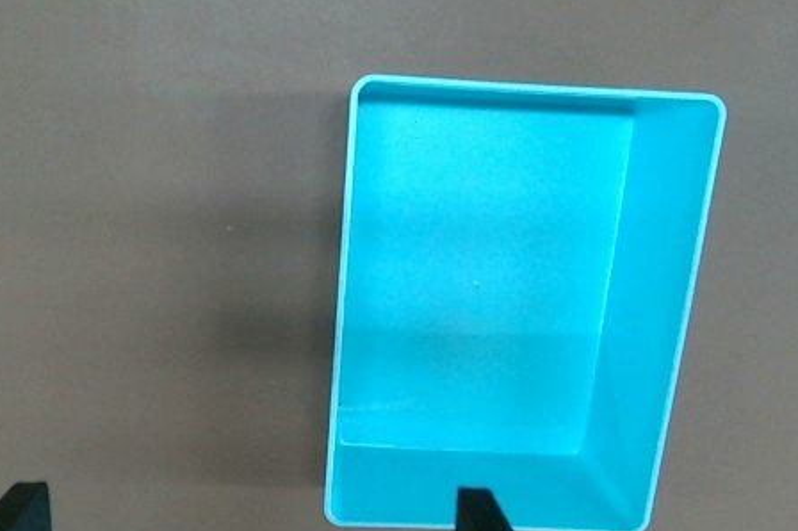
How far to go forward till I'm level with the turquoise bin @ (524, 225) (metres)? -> 0.395 m forward.
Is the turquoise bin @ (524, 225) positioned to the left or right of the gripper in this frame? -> Right, no doubt.
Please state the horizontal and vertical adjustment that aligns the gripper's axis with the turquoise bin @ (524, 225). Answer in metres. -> Move 0.191 m right and 0.037 m up.
